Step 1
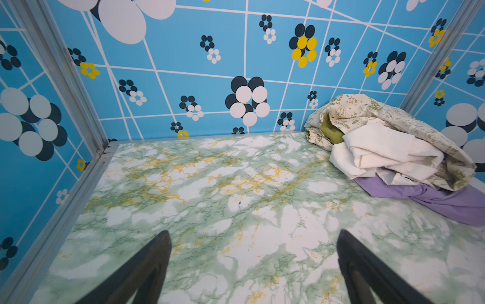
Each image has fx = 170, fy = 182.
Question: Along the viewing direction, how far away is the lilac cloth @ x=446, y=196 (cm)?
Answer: Maybe 41.8 cm.

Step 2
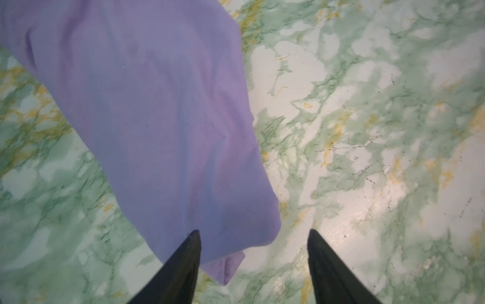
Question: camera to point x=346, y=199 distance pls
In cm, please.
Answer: It's 20.9 cm away.

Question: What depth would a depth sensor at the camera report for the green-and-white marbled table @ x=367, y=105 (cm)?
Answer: Its depth is about 22.3 cm.

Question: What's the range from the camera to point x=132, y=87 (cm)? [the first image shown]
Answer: Maybe 47.6 cm.

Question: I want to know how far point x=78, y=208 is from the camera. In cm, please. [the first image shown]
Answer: That's 36.4 cm.

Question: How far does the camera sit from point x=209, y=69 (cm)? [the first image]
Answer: The depth is 50.0 cm.

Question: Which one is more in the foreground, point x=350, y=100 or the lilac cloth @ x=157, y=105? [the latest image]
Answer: The lilac cloth @ x=157, y=105 is nearer.

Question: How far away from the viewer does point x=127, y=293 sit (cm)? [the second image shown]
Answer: Approximately 21.0 cm.

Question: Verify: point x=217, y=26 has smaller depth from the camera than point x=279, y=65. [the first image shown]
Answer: Yes

